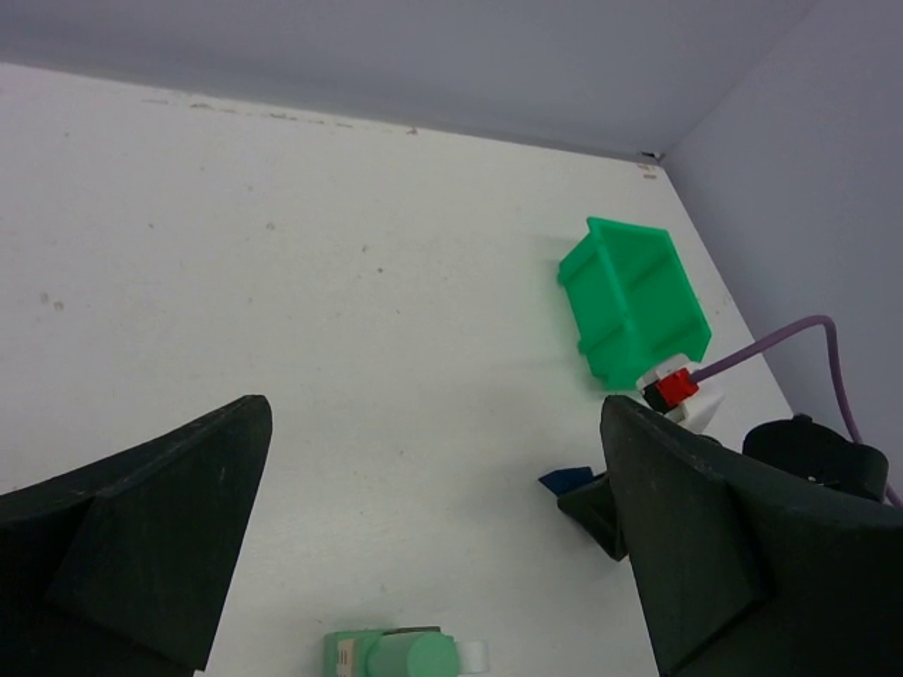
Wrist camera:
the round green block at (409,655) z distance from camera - 26cm
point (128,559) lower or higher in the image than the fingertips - lower
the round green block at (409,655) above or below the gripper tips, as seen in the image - below
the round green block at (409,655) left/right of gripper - left
